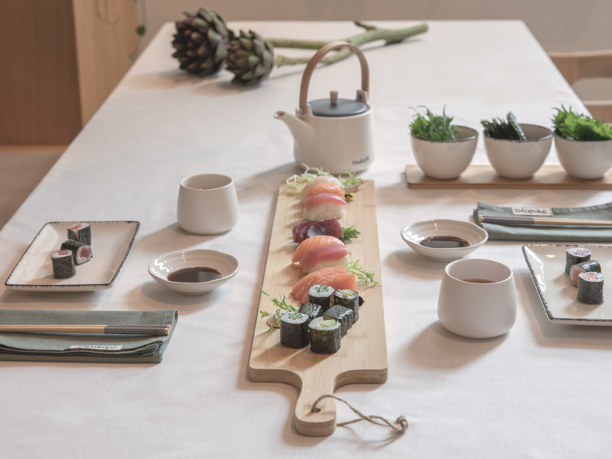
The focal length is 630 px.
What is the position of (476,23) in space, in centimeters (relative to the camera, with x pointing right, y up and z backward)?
(79, 95, -291)

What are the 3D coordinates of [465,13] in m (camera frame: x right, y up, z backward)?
(0.98, 1.33, -3.87)

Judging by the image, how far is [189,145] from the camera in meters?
1.70

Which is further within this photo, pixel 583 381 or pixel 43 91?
pixel 43 91

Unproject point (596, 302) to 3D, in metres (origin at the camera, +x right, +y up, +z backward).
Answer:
(0.43, -0.11, -0.92)

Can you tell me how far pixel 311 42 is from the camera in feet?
7.66

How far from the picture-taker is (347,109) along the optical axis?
143 cm

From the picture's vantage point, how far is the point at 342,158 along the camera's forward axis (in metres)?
1.44

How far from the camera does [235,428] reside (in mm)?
729

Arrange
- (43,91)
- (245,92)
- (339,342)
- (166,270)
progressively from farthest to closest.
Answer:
(43,91)
(245,92)
(166,270)
(339,342)

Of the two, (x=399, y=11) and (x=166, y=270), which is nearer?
(x=166, y=270)

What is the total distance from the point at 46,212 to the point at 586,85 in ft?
11.5

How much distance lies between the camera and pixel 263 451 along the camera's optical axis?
695 mm

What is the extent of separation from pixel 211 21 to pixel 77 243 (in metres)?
1.30

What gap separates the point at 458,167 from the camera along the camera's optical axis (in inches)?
55.1

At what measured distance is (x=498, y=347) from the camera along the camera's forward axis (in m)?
0.86

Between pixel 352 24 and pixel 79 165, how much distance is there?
5.74 feet

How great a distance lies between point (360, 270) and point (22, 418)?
0.52 meters

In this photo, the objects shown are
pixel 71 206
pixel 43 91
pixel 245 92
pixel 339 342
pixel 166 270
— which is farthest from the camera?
pixel 43 91

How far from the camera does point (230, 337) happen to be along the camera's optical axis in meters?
0.90

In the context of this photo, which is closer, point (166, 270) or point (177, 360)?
point (177, 360)

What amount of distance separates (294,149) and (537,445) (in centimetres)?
95

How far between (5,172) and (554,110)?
1677 millimetres
